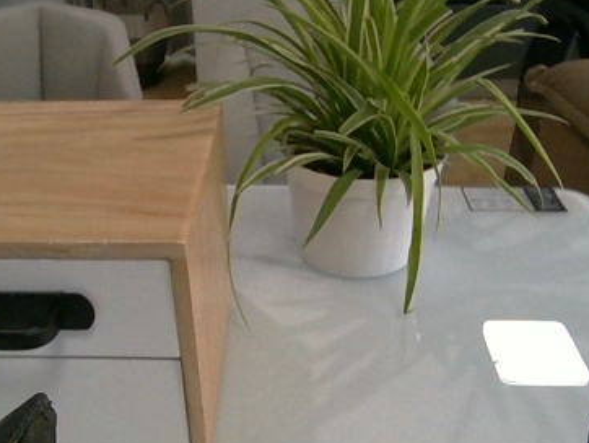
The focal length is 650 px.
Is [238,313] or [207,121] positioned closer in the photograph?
[207,121]

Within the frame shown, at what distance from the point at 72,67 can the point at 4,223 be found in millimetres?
958

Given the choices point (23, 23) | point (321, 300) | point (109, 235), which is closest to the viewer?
point (109, 235)

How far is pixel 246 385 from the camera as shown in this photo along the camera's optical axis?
0.59m

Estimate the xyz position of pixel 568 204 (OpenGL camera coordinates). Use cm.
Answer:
(38.2, 2.3, -92.2)

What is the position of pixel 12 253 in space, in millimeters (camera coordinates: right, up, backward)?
(-174, -20, -392)

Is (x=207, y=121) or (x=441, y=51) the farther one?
(x=441, y=51)

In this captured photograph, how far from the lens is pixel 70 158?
0.50 m

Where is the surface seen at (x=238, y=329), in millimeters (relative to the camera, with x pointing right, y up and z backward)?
(-58, -111, -658)

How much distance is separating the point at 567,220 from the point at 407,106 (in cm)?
39.9

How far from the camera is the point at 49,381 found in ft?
1.45

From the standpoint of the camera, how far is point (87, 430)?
0.47m

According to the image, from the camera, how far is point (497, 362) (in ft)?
2.05

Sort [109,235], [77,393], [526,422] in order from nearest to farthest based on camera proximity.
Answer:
[109,235], [77,393], [526,422]

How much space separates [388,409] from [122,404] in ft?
0.78

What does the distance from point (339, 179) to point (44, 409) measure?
1.755ft

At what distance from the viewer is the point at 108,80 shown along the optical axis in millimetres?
1240

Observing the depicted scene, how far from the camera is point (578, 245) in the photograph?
32.30 inches

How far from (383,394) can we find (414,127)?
0.24 m

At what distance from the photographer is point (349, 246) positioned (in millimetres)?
696

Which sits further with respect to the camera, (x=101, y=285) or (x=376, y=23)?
(x=376, y=23)

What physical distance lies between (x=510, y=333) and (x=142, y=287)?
41.5 cm

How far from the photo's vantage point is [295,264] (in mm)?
770
